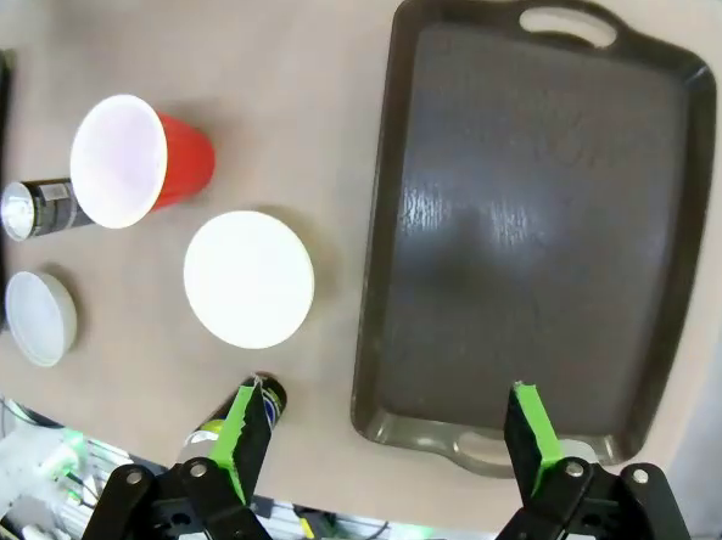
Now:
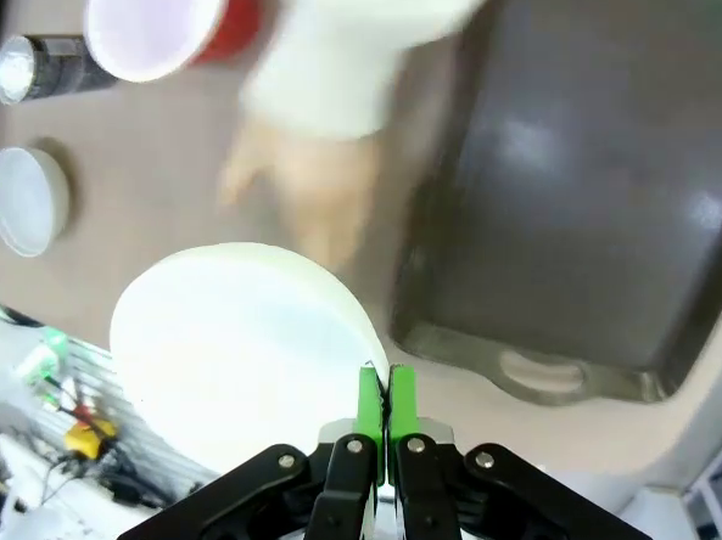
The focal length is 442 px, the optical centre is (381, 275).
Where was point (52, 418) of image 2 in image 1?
[76, 513]
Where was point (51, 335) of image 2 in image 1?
[71, 435]
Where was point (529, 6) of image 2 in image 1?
[436, 120]
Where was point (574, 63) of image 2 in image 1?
[483, 164]
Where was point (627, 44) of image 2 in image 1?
[532, 135]
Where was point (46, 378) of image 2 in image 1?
[68, 475]
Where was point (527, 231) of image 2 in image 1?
[463, 322]
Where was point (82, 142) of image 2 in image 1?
[83, 268]
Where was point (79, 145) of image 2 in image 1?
[81, 270]
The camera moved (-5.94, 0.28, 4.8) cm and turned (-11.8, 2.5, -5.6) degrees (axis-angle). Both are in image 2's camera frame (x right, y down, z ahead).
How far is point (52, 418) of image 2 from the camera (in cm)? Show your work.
In image 1: (76, 513)
Lens distortion: too large to triangulate
Depth by eye: about 73.3 cm
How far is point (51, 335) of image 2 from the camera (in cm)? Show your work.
In image 1: (71, 435)
Lens distortion: too large to triangulate
Depth by eye: about 61.9 cm
